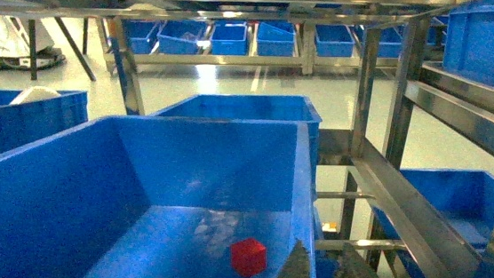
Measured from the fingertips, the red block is 39.5 centimeters away.
